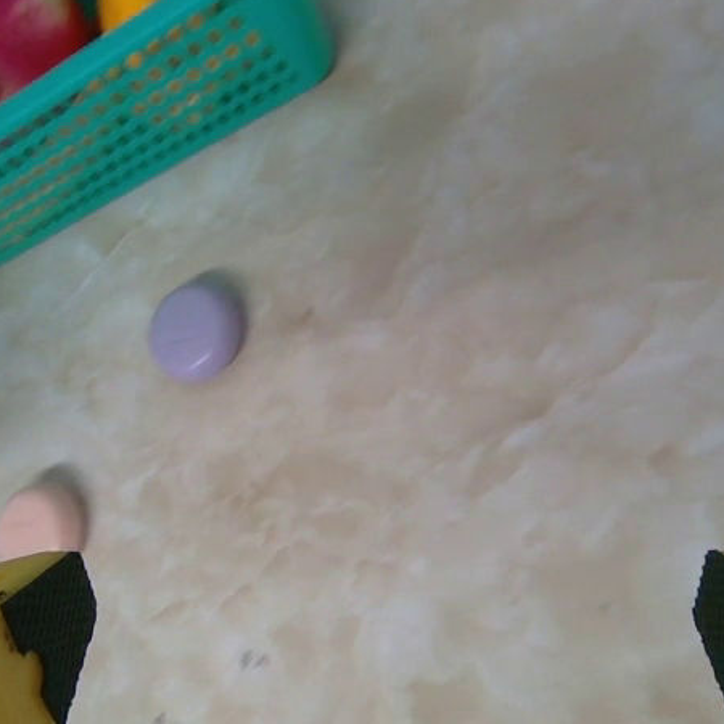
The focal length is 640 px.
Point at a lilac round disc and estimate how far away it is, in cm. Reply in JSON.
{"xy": [197, 329], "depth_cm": 30.0}
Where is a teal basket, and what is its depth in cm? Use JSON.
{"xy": [237, 41], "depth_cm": 27.2}
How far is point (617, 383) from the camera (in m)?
0.244
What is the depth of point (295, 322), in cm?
30.4
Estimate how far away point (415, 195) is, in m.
0.296
